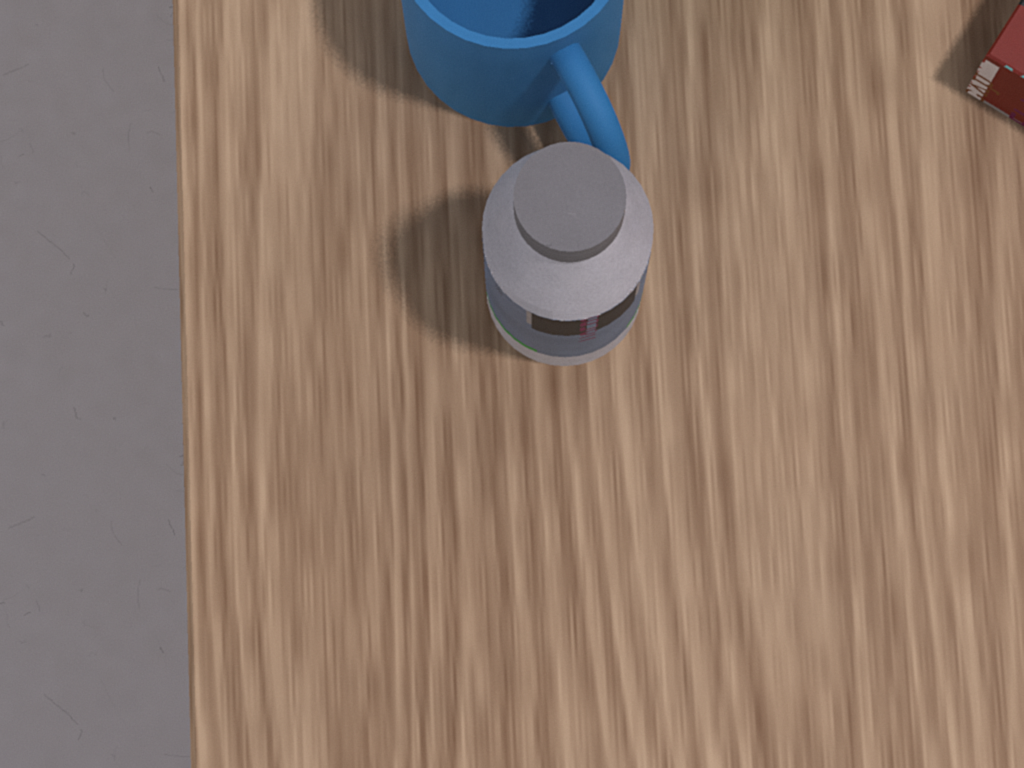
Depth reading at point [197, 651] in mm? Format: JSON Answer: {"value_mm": 802}
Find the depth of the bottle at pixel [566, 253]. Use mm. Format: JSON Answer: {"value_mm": 705}
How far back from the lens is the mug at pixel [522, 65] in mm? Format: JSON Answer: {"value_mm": 766}
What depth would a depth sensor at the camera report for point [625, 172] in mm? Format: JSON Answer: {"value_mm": 739}
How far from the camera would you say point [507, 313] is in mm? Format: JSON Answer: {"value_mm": 773}
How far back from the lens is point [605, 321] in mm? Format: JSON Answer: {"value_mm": 763}
